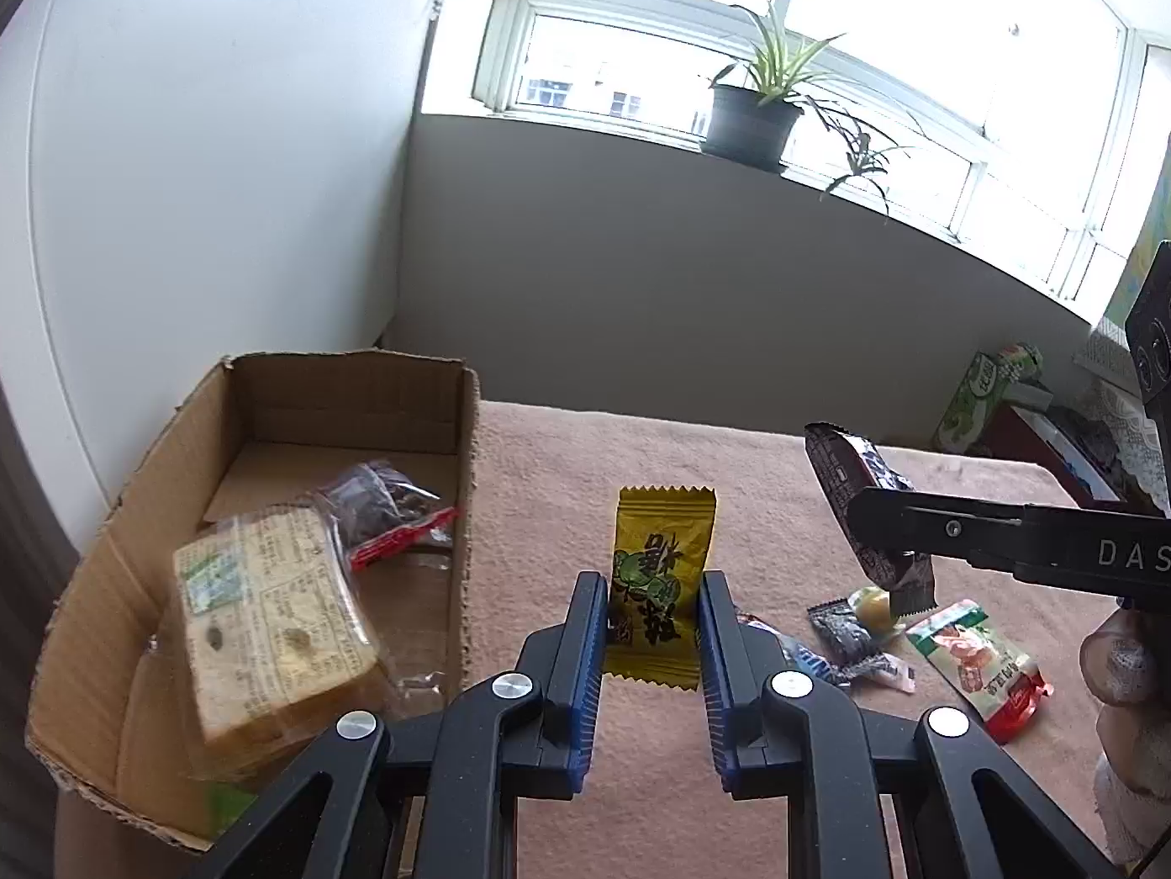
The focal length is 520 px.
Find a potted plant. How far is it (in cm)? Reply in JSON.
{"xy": [751, 124], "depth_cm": 65.0}
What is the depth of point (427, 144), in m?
0.591
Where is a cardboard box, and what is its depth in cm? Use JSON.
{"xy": [266, 427], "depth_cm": 26.2}
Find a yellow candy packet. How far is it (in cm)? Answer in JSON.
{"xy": [662, 533], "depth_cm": 12.3}
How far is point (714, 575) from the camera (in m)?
0.117
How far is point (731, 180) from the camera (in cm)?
69.3
